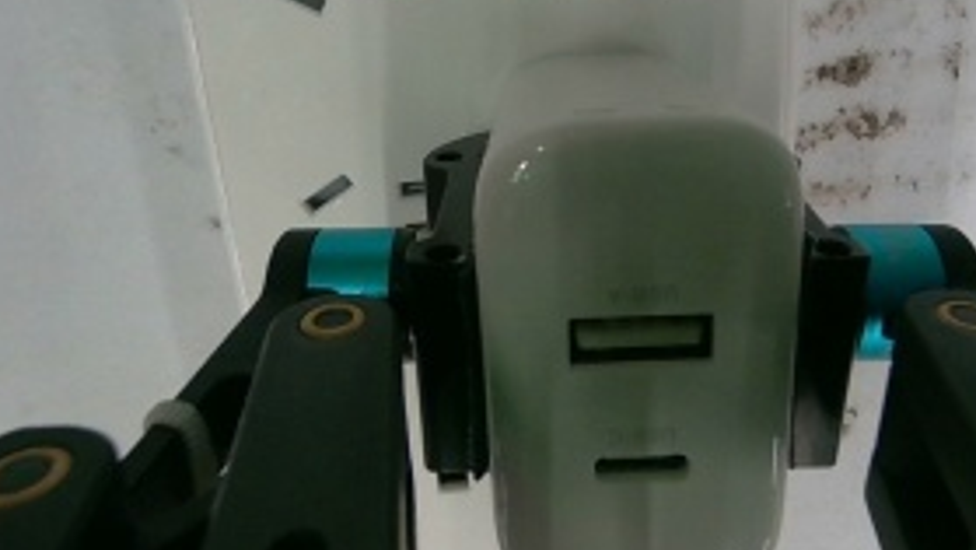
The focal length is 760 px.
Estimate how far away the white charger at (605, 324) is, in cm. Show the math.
Real size ≈ 3.0 cm
Endpoints: (484, 324), (795, 324)
Size in the image = 795 − 484 = 311 px
Depth = focal length × real size ÷ size in the image = 760 × 3.0 ÷ 311 = 7.3 cm
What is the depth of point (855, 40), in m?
0.140
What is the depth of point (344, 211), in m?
0.112
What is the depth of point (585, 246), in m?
0.071
